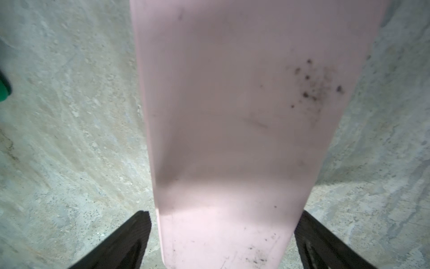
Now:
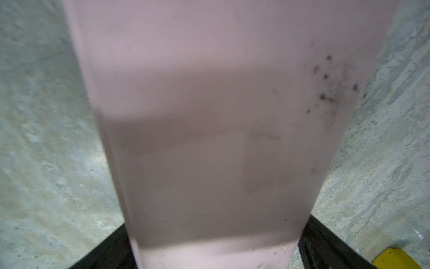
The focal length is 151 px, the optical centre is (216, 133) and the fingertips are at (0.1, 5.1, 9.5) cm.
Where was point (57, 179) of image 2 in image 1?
[92, 143]
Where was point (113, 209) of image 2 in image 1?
[127, 168]
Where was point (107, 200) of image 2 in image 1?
[121, 160]
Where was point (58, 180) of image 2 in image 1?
[92, 143]
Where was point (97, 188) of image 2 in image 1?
[113, 150]
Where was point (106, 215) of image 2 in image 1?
[124, 173]
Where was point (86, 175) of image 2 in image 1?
[105, 139]
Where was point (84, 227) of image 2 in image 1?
[114, 181]
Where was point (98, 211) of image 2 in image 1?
[118, 168]
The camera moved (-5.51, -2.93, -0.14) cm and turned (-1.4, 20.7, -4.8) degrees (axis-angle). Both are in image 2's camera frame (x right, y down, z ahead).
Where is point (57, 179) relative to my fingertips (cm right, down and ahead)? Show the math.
In image 1: (92, 143)
Lens distortion: small
Corrected for the turn = (92, 143) rotated by (1.4, -20.7, 4.8) degrees = (-47, 124)
Parallax in x = -47 − 57 = -104 px
Pixels from centre = -47 − 216 = -263 px
Depth = (focal length × move right − pixels from centre × move ahead) / parallax = (151 × (-5.51) − (-263) × (-0.14)) / (-104) = (-832.01 − 36.82) / (-104) = -868.83 / (-104) = 8.4 cm
Right of the camera = (x − centre x) × depth / focal length = (57 − 216) × 8.4 / 151 = -8.8 cm
Down from the camera = (y − centre y) × depth / focal length = (179 − 133) × 8.4 / 151 = 2.6 cm
Offset = (right, down, depth) − fingertips = (-8.8, 2.6, 8.4) − (0.1, 5.1, 9.5) = (-8.9, -2.5, -1.1) cm
Between the fingers? no
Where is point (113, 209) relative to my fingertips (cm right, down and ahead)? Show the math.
In image 1: (127, 168)
Lens distortion: small
Corrected for the turn = (127, 168) rotated by (1.4, -20.7, 4.8) degrees = (25, 163)
Parallax in x = 25 − 113 = -88 px
Pixels from centre = 25 − 216 = -191 px
Depth = (focal length × move right − pixels from centre × move ahead) / parallax = (151 × (-5.51) − (-191) × (-0.14)) / (-88) = (-832.01 − 26.74) / (-88) = -858.75 / (-88) = 9.8 cm
Right of the camera ≈ -6.7 cm
Down from the camera ≈ 4.6 cm
Offset = (right, down, depth) − fingertips = (-6.7, 4.6, 9.8) − (0.1, 5.1, 9.5) = (-6.8, -0.5, 0.3) cm
Between the fingers? no
